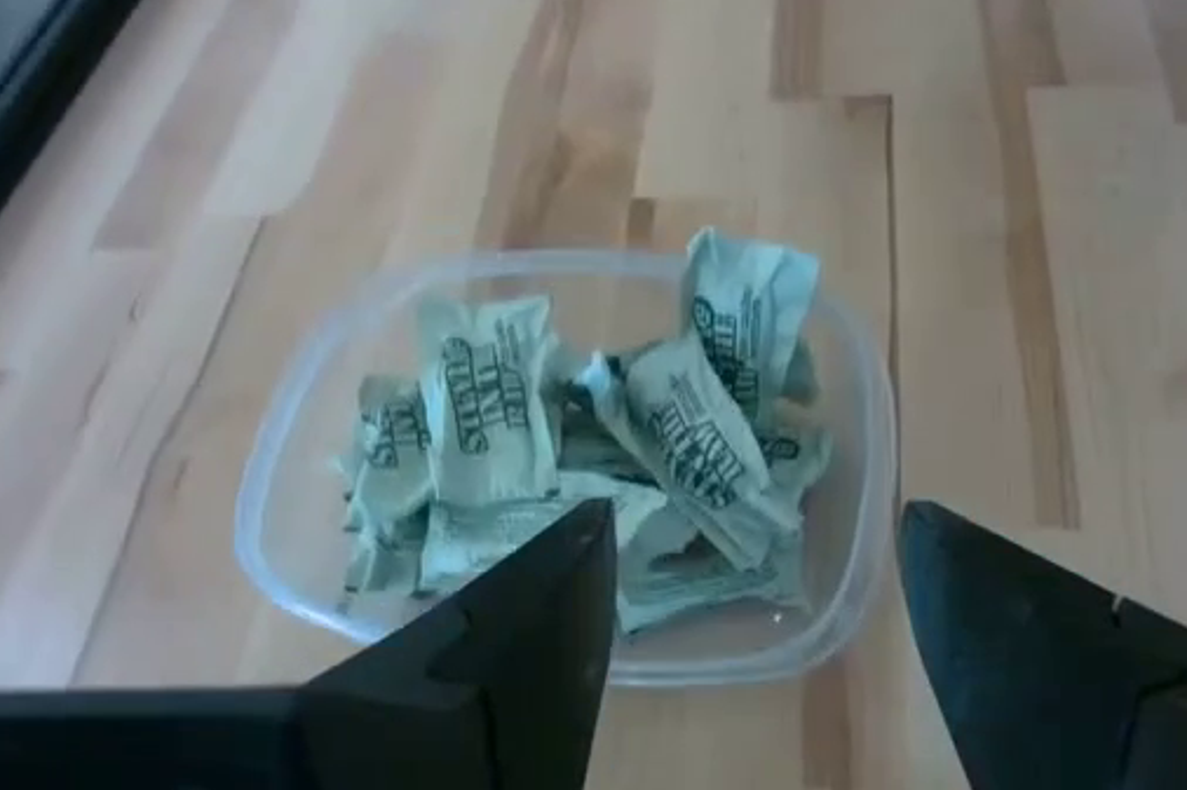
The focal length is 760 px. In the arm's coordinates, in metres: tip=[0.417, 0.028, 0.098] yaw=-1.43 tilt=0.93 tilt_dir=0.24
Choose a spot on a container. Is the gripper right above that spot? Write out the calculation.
Container: at (749, 641)
Going straight down, the gripper lands at: (787, 675)
Offset right in the image ≈ -0.009 m
Offset up in the image ≈ 0.008 m
Image right, in the arm's axes = (cos(yaw), sin(yaw)) = (cos(-1.43), sin(-1.43)) = (0.140, -0.990)
Image up, in the arm's axes = (-sin(yaw), cos(yaw)) = (0.990, 0.140)
Move = offset right × image right + offset up × image up = -0.009 × (0.140, -0.990) + 0.008 × (0.990, 0.140) = (0.007, 0.010) m
Goal = tip + move = (0.417, 0.028) + (0.007, 0.010) = (0.424, 0.038) m
Distance to move = √(0.007² + 0.010²) = 0.012 m
Lined up (within 0.02 m)? 0.012 < 0.02, so yes
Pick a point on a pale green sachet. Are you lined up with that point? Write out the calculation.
Pale green sachet: at (489, 343)
Going straight down, the gripper lands at: (787, 675)
Offset right in the image ≈ -0.063 m
Offset up in the image ≈ 0.067 m
Image right, in the arm's axes = (cos(yaw), sin(yaw)) = (cos(-1.43), sin(-1.43)) = (0.140, -0.990)
Image up, in the arm's axes = (-sin(yaw), cos(yaw)) = (0.990, 0.140)
Move = offset right × image right + offset up × image up = -0.063 × (0.140, -0.990) + 0.067 × (0.990, 0.140) = (0.058, 0.072) m
Goal = tip + move = (0.417, 0.028) + (0.058, 0.072) = (0.475, 0.100) m
Distance to move = √(0.058² + 0.072²) = 0.092 m
Lined up (within 0.02 m)? 0.092 ≥ 0.02, so no
